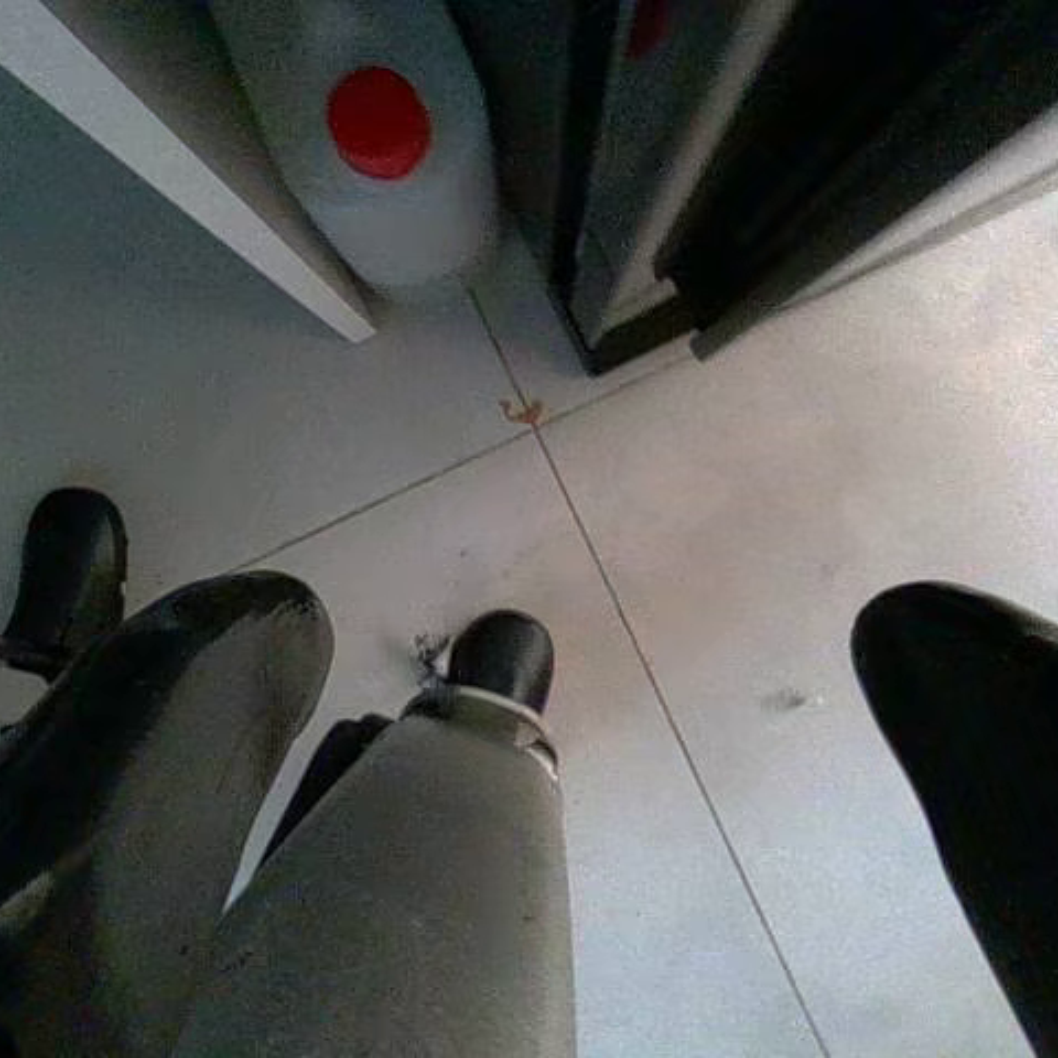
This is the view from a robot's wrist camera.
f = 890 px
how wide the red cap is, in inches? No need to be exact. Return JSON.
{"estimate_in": 2}
